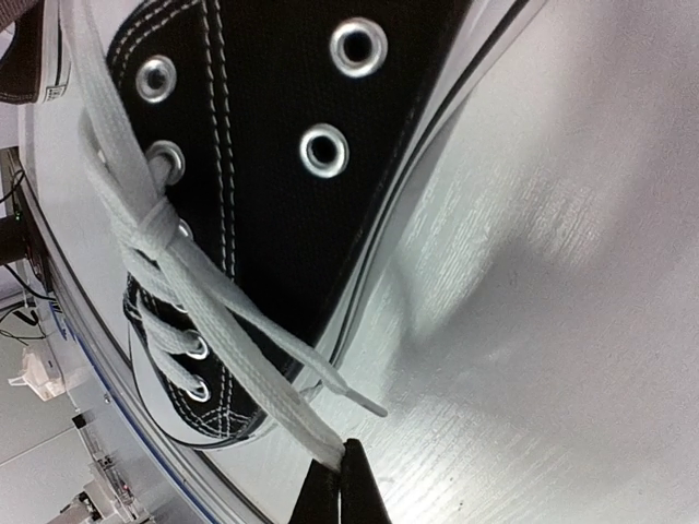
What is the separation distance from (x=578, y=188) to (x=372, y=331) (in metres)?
0.068

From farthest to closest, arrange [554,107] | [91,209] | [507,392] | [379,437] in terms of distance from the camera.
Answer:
1. [91,209]
2. [379,437]
3. [507,392]
4. [554,107]

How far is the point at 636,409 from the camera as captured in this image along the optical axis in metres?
0.067

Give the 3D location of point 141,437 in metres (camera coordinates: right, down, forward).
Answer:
(-0.180, 0.157, 0.281)

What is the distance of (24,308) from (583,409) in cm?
86.4

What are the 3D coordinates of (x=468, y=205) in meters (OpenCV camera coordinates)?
(0.028, -0.013, 0.081)

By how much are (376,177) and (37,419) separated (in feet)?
6.180

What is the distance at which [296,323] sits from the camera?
0.083 meters

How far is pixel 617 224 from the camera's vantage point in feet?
0.204

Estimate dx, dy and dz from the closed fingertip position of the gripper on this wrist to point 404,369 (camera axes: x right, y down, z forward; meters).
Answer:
(0.016, -0.020, 0.011)

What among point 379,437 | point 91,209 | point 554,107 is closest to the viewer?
point 554,107

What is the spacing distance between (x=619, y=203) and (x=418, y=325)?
5.9 centimetres

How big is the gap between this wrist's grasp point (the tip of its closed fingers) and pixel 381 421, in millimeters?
26

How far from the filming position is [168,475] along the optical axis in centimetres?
26.2

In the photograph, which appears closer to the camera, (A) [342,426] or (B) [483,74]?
(B) [483,74]

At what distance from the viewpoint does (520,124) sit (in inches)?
2.70

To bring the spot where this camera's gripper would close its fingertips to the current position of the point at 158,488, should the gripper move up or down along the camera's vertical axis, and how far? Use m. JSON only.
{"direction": "down", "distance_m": 0.237}

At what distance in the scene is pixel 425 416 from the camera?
105 mm

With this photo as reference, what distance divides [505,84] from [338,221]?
0.150ft

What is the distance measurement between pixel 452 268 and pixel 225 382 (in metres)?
0.068

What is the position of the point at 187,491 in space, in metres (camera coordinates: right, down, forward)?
(-0.128, 0.191, 0.255)

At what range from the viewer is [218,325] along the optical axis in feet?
0.242

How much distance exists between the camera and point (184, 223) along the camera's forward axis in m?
0.077

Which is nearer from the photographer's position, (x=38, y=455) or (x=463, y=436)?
(x=463, y=436)

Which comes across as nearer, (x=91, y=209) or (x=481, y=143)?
(x=481, y=143)

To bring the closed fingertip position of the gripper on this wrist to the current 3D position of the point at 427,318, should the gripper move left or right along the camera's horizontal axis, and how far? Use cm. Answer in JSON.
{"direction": "right", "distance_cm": 2.0}

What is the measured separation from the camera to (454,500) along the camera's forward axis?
0.108 m
